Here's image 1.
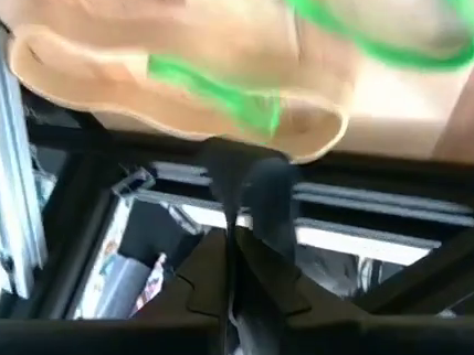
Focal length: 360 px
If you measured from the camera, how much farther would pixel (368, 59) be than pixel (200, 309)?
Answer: 6.2 centimeters
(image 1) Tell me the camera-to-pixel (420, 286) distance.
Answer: 15.1 centimeters
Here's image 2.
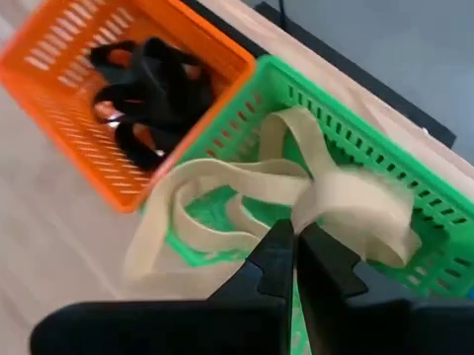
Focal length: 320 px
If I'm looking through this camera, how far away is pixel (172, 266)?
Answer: 22.4 centimeters
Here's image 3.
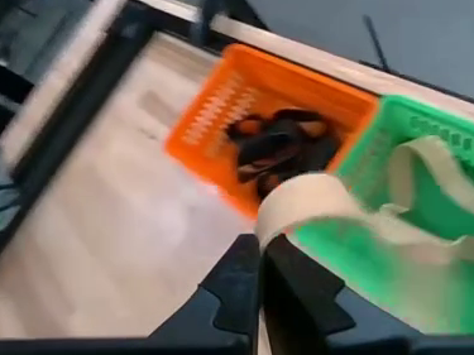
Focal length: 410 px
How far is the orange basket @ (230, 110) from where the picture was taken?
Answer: 38.0 centimeters
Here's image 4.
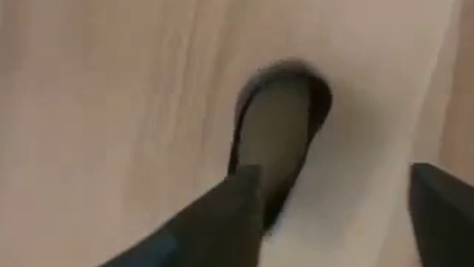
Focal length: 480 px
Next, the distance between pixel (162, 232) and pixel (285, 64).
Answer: 8.9 centimeters
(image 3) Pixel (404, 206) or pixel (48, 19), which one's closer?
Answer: pixel (404, 206)
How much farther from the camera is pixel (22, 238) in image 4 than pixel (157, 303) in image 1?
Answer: 10.7 centimeters
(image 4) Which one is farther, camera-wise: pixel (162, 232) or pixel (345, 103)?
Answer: pixel (345, 103)
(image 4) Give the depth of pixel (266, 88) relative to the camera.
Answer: 15.2 centimeters
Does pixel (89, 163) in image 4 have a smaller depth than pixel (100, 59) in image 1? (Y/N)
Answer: N
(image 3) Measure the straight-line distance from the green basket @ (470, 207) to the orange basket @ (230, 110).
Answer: 21.1 centimeters
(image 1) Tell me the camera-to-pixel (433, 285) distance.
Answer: 15.1 centimeters
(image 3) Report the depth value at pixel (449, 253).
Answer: 25.5 centimeters
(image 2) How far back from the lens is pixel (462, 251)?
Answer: 15.5 centimeters
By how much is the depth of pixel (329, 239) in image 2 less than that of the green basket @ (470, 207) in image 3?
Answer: 16.0 centimeters
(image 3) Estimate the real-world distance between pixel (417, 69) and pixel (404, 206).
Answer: 112.4 centimeters
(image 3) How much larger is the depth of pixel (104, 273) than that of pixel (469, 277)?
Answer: 16.4 centimeters
